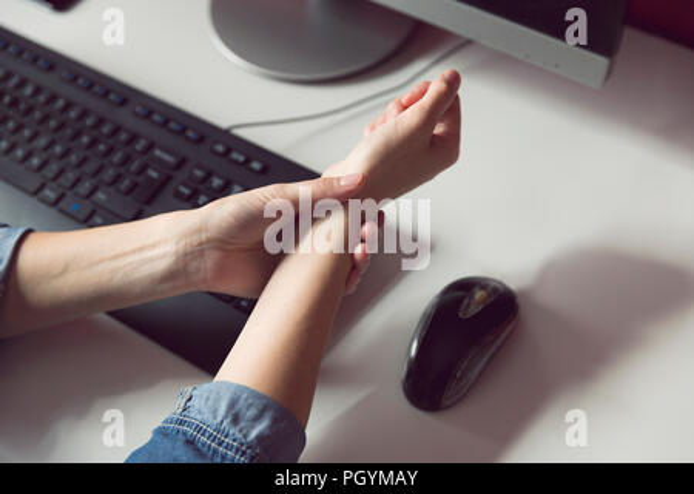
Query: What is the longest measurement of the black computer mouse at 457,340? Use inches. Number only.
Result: 3.9
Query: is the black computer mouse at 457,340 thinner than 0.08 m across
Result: yes
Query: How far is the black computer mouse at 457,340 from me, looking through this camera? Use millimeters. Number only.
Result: 696
